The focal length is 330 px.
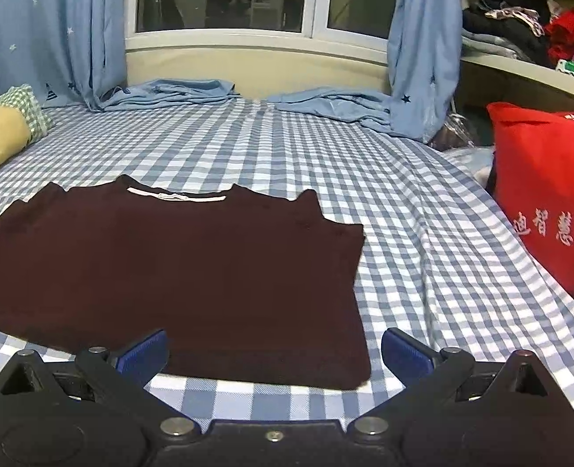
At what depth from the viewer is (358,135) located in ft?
3.147

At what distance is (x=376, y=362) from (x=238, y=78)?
49.22 inches

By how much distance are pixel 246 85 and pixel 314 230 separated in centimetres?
103.3

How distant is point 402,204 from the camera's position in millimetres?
589

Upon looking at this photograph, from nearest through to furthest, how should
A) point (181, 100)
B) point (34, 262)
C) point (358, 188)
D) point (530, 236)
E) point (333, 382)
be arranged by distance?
point (333, 382) → point (34, 262) → point (530, 236) → point (358, 188) → point (181, 100)

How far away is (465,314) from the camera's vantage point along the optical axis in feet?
1.172

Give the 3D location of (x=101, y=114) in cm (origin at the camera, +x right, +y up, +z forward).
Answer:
(-66.4, 44.0, 100.5)

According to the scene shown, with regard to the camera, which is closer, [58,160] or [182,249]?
[182,249]

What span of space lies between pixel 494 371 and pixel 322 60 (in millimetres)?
1368

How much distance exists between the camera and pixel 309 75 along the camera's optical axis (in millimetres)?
1248

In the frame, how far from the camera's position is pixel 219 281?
348 millimetres

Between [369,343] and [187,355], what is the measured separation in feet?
0.573

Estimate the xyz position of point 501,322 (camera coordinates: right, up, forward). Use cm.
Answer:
(28.0, -11.0, 35.1)

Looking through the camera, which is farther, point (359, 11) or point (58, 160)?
point (359, 11)

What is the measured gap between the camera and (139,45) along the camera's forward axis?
3.626 feet

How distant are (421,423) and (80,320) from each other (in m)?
0.322

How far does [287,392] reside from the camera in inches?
9.95

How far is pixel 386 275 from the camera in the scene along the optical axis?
40.7 centimetres

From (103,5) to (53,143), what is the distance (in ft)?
1.958

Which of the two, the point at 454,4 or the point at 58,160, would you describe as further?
the point at 454,4

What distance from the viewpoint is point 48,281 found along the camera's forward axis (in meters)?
0.300

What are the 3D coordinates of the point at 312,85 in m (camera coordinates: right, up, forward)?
(0.108, 0.614, 1.268)

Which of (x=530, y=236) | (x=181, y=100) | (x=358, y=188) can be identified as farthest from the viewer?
(x=181, y=100)
